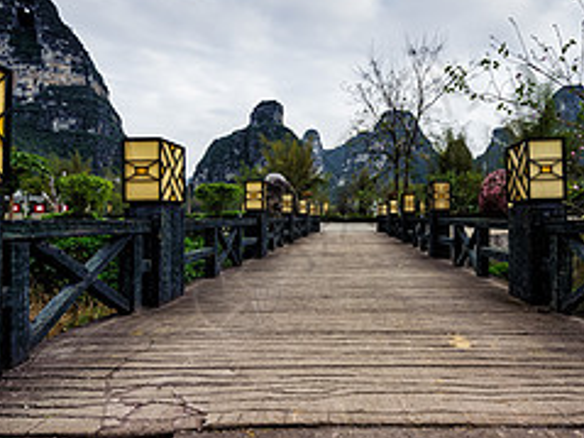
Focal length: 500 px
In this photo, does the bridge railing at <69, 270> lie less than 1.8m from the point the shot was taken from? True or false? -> False
